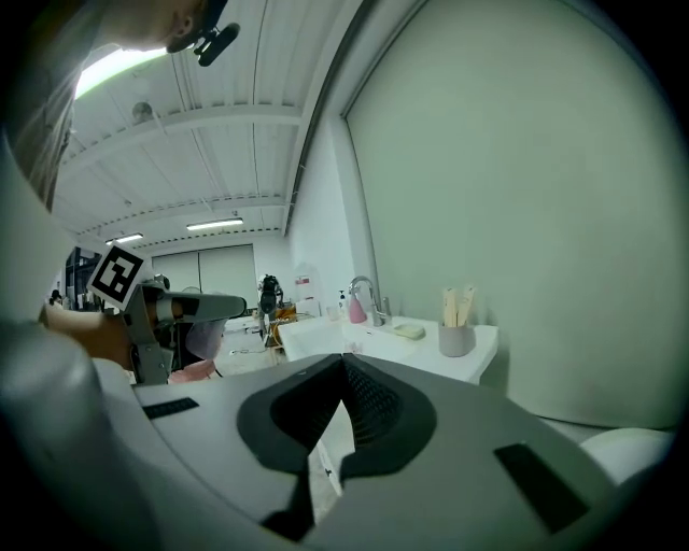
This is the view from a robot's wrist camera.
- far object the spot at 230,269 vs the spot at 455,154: the spot at 230,269
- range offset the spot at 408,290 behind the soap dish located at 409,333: 28.0cm
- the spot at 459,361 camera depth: 35.5cm
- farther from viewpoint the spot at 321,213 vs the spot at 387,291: the spot at 321,213
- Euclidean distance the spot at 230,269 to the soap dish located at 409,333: 560.6cm
